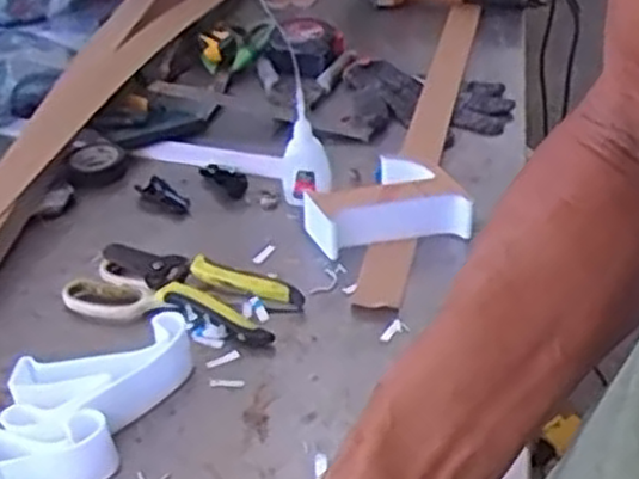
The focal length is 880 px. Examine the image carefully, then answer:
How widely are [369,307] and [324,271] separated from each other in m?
0.06

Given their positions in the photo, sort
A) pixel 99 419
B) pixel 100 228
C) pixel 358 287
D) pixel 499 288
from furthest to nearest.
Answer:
pixel 100 228 > pixel 358 287 > pixel 99 419 > pixel 499 288

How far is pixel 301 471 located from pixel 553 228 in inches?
10.46

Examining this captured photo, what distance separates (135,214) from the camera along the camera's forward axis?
0.83 metres

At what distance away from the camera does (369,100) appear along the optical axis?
959 mm

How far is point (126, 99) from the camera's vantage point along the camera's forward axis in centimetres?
95.0

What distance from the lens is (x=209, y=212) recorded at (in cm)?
82.6

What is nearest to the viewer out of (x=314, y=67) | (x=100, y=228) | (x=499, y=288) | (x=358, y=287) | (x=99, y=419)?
(x=499, y=288)

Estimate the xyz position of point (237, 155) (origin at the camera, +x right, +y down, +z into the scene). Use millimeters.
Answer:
(-81, -82, 876)

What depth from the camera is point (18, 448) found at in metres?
0.54

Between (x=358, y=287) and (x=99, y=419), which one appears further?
(x=358, y=287)

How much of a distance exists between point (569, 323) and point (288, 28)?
0.80 m

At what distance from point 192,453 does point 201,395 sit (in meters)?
0.06

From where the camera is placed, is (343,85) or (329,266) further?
(343,85)

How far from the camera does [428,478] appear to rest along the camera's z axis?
1.045 feet

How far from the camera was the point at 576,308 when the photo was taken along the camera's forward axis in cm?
36.4

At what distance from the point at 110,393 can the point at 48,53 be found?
1.844ft

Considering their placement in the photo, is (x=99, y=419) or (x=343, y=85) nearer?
(x=99, y=419)

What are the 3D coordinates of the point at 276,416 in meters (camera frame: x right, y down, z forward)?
(-0.029, 0.122, 0.605)

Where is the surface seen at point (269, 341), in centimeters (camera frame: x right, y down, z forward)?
(-3.8, 7.7, 66.4)

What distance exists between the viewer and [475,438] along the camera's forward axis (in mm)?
333

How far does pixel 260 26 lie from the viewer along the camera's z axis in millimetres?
1110

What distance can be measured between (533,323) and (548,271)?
0.02m
